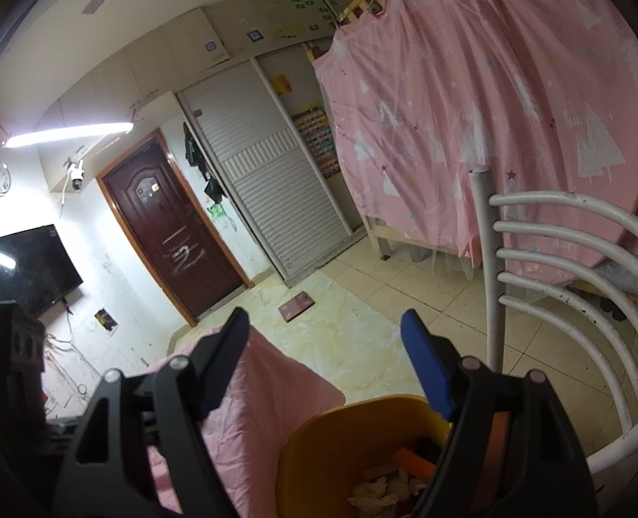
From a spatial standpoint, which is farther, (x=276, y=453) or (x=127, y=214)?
(x=127, y=214)

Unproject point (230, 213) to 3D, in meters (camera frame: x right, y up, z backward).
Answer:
(-0.911, 0.463, -2.458)

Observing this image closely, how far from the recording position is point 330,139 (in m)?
2.124

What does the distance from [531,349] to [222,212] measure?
266.1cm

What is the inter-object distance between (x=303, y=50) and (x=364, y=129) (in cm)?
146.6

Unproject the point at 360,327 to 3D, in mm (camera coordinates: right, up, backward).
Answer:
(229, -386, -1374)

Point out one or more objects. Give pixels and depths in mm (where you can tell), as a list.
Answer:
- chair (552, 290)
- door (173, 243): 2401 mm
- bin (321, 447): 291 mm

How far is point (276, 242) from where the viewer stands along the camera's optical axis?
211.2 cm

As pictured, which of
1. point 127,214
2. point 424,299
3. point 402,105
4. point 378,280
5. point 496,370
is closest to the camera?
point 496,370

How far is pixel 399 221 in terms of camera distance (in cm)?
136.7

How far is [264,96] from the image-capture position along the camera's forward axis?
178.6 centimetres

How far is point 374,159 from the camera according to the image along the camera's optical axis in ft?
4.246

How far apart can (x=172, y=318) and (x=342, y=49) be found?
2.938 m

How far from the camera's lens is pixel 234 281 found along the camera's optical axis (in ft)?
8.901

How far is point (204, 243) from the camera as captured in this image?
2.534 meters

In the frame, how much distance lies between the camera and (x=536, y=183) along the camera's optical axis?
0.601 meters

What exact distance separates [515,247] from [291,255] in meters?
1.750

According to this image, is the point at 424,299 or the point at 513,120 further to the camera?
the point at 424,299
